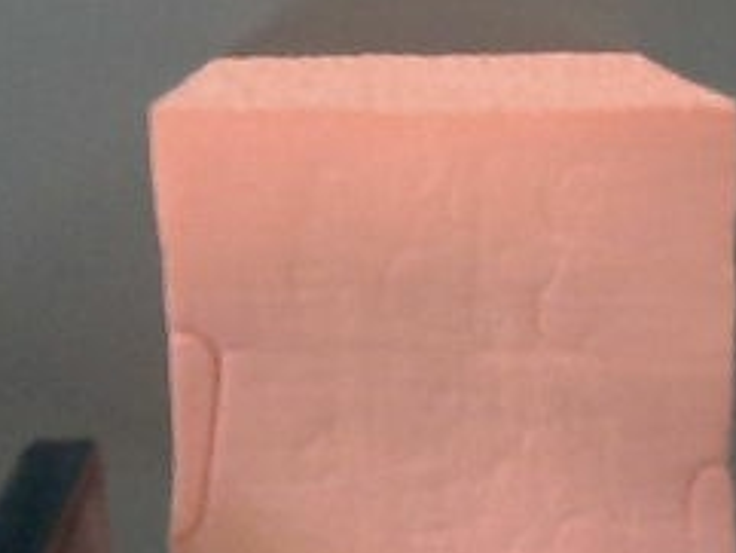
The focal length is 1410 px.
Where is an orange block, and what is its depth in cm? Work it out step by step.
Position in the image: (453, 267)
Edge pixels: (171, 377), (730, 365)
Span in the image = sqrt((730 - 171)^2 + (377 - 365)^2) = 559 px
Physical span: about 5.3 cm
Depth = focal length * physical span / span in the image = 1410 * 5.3 / 559 = 13.4 cm
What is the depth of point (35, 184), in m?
0.181
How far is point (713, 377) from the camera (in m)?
0.133
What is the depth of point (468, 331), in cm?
13.3
